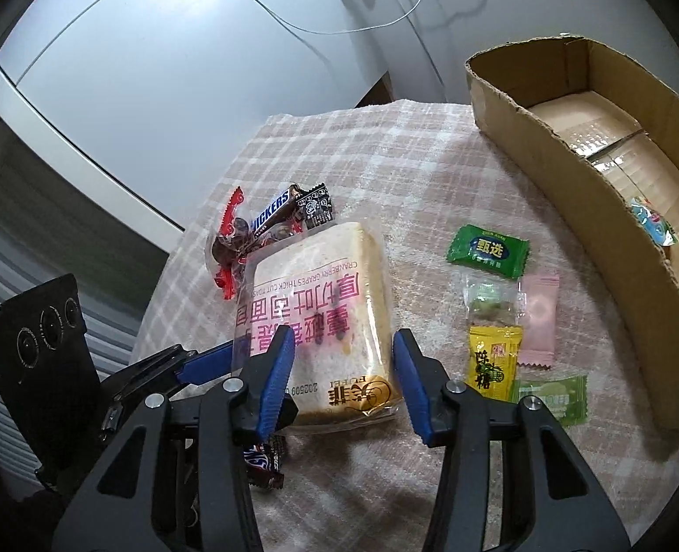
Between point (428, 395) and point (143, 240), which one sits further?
point (143, 240)

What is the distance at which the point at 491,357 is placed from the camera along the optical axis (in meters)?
0.107

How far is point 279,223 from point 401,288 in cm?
11.2

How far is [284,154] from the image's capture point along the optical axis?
0.951 feet

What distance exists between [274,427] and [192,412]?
0.027m

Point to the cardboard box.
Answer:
(602,186)

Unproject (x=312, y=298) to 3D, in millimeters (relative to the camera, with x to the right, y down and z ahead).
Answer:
(-14, 12, 138)

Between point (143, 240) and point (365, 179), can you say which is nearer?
point (365, 179)

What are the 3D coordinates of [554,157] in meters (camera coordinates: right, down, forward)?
(0.102, -0.055, 0.089)

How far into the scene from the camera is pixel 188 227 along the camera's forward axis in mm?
338

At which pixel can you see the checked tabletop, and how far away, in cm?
[427,164], 18.4 cm

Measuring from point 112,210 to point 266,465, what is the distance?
1.135ft

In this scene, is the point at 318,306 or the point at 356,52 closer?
the point at 318,306

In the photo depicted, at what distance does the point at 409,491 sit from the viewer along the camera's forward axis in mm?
99

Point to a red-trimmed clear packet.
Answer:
[234, 252]

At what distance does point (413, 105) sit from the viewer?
0.738ft

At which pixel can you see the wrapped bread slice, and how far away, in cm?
(322, 309), 13.3 cm

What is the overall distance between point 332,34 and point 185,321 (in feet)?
1.933

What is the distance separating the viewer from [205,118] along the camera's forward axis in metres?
0.311

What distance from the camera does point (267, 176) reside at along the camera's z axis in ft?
0.940

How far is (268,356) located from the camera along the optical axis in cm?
9.8
